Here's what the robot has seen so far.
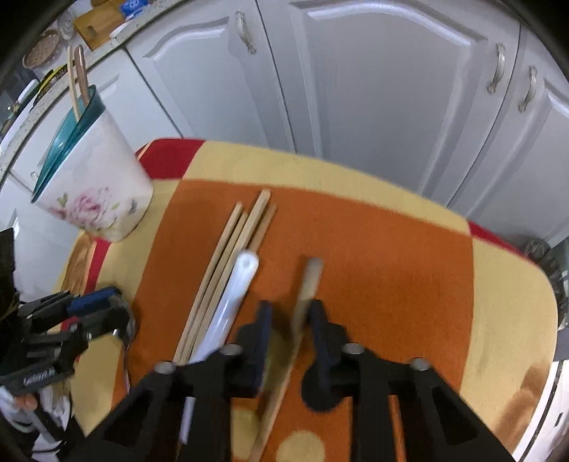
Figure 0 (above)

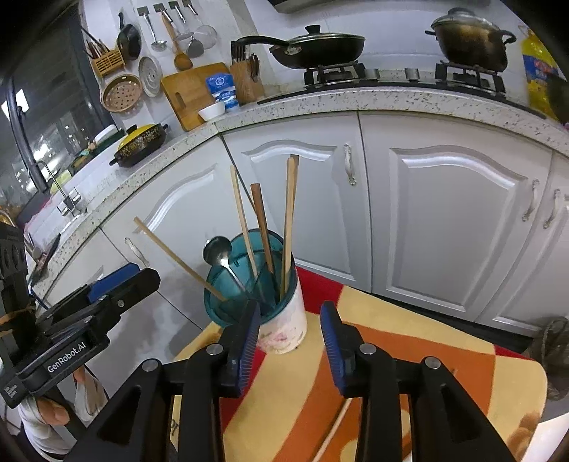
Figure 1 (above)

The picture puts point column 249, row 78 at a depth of 72.0 cm.
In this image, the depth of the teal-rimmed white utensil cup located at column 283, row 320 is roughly 22.7 cm.
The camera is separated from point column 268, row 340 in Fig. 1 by 24.1 cm.
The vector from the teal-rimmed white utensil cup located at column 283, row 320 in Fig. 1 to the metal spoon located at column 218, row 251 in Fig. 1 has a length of 11.8 cm.
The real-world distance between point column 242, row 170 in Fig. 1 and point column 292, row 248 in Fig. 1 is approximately 37.5 cm.
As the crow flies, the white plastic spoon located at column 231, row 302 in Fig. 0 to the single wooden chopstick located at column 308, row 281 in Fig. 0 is 4.9 cm.
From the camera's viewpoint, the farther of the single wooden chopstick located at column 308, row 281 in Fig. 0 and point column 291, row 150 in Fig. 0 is point column 291, row 150 in Fig. 0.
